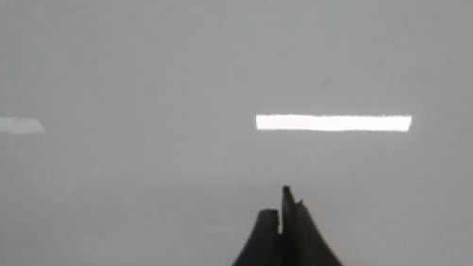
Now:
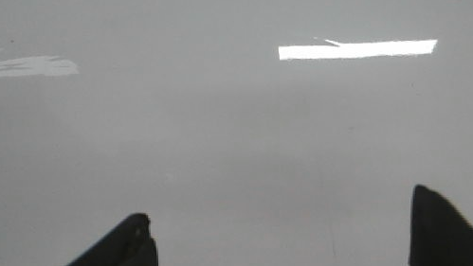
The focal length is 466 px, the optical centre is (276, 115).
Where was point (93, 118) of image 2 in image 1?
[42, 61]
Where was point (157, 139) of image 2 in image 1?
[112, 87]
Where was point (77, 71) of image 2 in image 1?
[31, 9]
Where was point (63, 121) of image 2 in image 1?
[9, 63]
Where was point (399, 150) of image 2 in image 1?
[377, 106]
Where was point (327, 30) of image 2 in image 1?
out of view
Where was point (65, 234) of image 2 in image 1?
out of view
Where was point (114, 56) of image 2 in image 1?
out of view
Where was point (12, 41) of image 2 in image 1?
out of view
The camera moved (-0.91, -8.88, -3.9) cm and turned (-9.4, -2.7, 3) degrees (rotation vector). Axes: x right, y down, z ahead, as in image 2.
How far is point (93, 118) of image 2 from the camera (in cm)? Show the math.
In image 1: (42, 61)
Lens distortion: small
Corrected for the turn = (42, 61) rotated by (9.4, 2.7, -3) degrees = (58, -4)
Shift in y = -4 - 118 = -122 px
Pixels from centre = -4 - 115 = -119 px
Depth = (focal length * move down - pixels from centre * move ahead) / shift = (466 * (-8.88) - (-119) * (-3.9)) / (-122) = (-4138.08 - 464.1) / (-122) = -4602.18 / (-122) = 37.7 cm
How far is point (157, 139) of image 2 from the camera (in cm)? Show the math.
In image 1: (112, 87)
Lens distortion: small
Corrected for the turn = (112, 87) rotated by (9.4, 2.7, -3) degrees = (130, 18)
Shift in y = 18 - 139 = -121 px
Pixels from centre = 18 - 115 = -97 px
Depth = (focal length * move down - pixels from centre * move ahead) / shift = (466 * (-8.88) - (-97) * (-3.9)) / (-121) = (-4138.08 - 378.3) / (-121) = -4516.38 / (-121) = 37.3 cm
